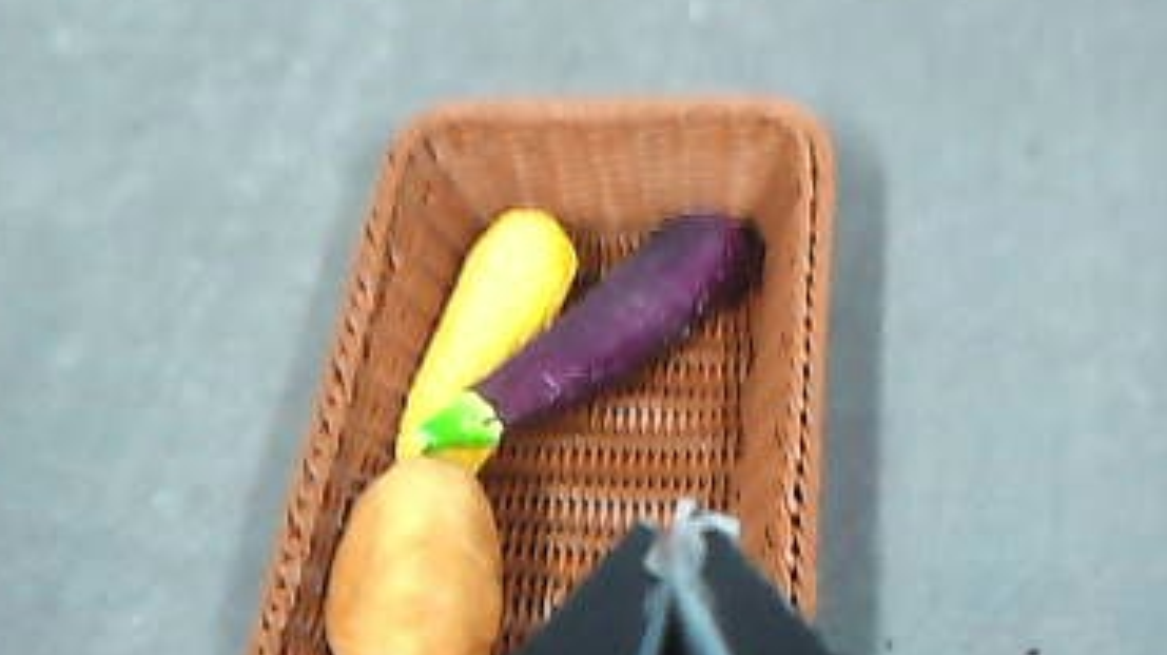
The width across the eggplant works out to 0.03 meters.
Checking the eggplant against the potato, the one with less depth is the potato.
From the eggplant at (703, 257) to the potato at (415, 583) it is 0.18 meters.
